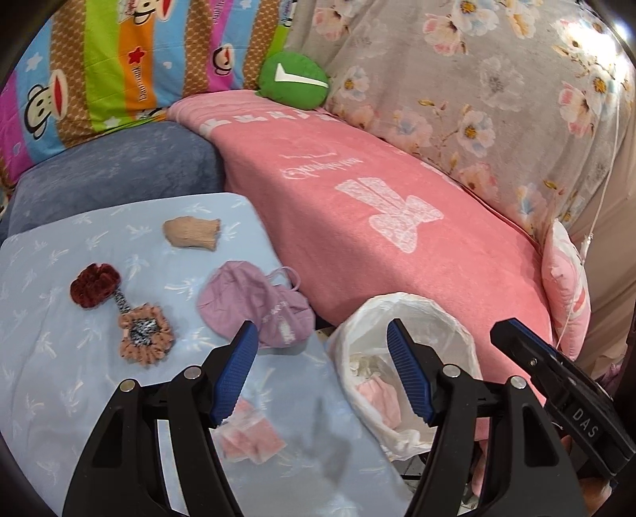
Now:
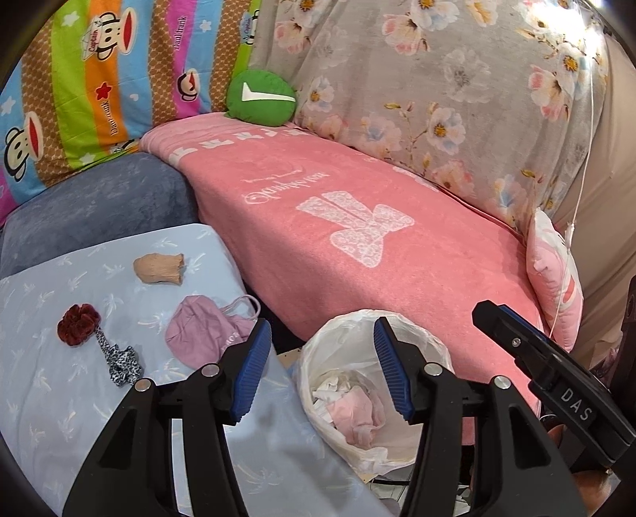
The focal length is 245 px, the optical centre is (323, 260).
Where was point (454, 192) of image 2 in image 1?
[477, 193]
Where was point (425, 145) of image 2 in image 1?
[454, 144]
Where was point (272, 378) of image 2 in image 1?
[312, 353]
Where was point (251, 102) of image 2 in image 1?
[283, 83]
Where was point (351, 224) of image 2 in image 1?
[387, 210]
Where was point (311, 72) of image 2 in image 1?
[346, 61]
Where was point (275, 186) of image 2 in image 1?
[313, 165]
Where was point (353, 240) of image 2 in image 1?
[390, 225]
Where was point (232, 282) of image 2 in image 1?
[269, 254]
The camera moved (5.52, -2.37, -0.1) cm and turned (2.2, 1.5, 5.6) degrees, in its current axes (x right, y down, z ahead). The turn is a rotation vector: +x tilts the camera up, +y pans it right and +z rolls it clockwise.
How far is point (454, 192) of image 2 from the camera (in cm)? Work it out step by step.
In image 1: (477, 193)
Lens distortion: too large to triangulate
Depth ~ 84.5 cm
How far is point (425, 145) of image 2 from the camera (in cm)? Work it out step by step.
In image 1: (454, 144)
Lens distortion: too large to triangulate
Depth ~ 80.9 cm
